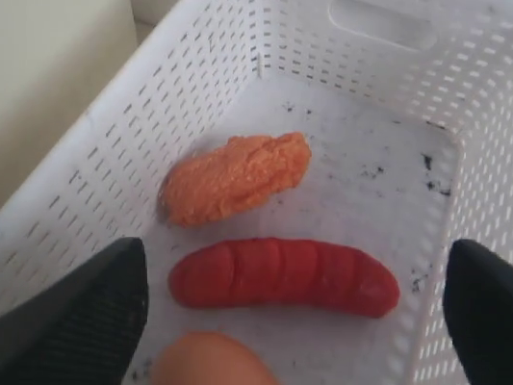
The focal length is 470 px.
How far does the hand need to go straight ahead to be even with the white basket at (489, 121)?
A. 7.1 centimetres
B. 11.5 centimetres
B.

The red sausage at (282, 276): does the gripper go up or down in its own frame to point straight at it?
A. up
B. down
B.

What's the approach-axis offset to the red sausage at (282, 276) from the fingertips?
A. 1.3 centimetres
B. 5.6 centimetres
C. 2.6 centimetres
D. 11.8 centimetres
B.

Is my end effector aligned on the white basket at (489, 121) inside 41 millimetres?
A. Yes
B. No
B.

